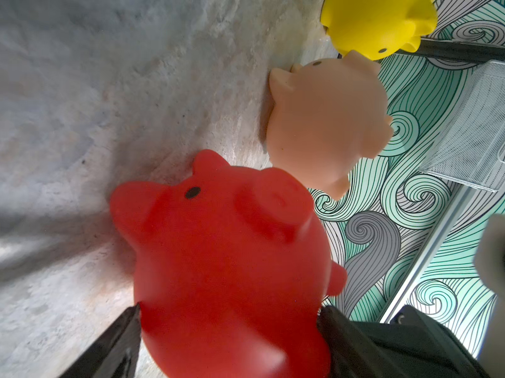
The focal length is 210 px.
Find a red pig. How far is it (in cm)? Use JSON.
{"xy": [236, 272], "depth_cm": 8.0}
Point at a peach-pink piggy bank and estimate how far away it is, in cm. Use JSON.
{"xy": [329, 122], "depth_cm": 17.8}
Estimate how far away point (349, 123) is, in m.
0.17
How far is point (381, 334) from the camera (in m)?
0.11
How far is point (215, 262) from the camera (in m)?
0.08
